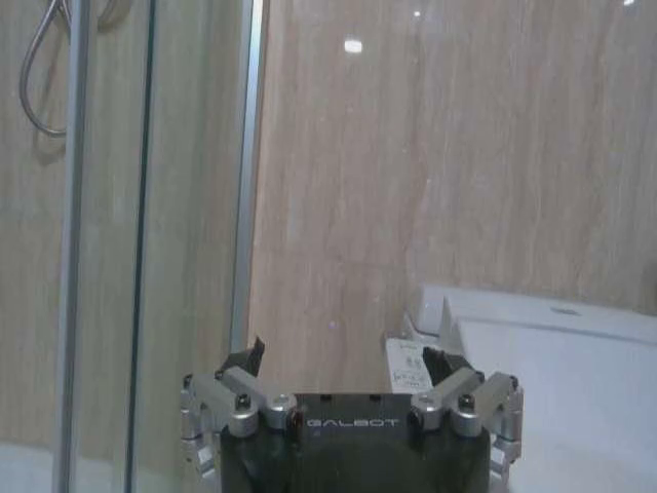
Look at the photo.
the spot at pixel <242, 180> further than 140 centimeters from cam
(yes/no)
No
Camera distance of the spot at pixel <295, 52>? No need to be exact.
Roughly 67 centimeters from the viewpoint.
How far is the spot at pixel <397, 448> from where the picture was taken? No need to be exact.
Around 11 centimeters.
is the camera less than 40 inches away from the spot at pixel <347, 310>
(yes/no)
Yes
